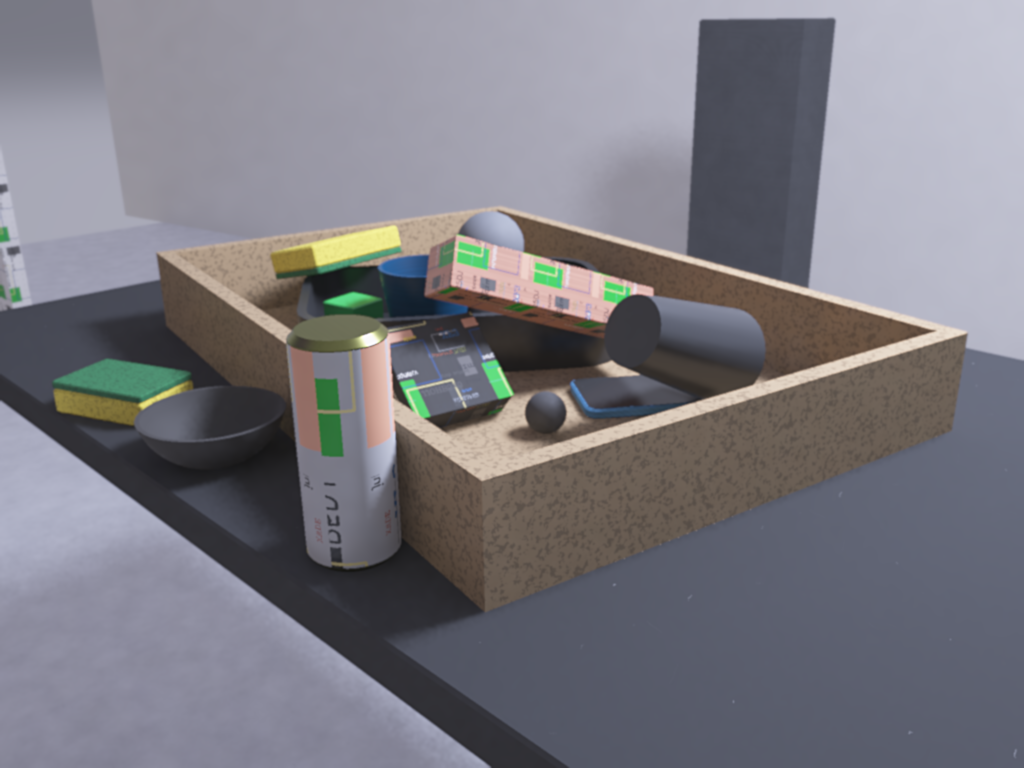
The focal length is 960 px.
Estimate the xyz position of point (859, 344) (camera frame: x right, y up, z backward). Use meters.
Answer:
(0.265, 0.030, -0.730)

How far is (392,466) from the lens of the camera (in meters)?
0.520

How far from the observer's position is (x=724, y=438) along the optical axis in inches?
21.84

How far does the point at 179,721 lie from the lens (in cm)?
148.2

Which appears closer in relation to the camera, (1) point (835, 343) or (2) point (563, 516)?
(2) point (563, 516)

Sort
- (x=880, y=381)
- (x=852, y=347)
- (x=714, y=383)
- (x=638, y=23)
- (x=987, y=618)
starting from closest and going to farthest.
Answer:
(x=987, y=618)
(x=880, y=381)
(x=714, y=383)
(x=852, y=347)
(x=638, y=23)

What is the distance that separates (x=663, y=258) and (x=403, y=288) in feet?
0.828

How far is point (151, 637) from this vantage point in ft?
5.528

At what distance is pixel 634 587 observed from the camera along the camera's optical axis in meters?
0.509

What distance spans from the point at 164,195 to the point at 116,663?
3.966m

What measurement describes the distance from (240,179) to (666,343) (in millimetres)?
4411

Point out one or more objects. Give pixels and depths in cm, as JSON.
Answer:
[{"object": "ball", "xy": [545, 412], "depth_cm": 67.3}, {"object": "cup", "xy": [686, 344], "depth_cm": 64.6}]

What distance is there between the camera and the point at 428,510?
20.54 inches

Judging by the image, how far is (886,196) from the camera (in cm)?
291.2

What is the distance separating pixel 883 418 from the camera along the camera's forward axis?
2.101 feet

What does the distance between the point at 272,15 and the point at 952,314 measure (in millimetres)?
3085

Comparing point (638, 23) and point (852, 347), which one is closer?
point (852, 347)

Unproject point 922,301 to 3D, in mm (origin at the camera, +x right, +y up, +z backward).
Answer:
(1262, 254, -2940)
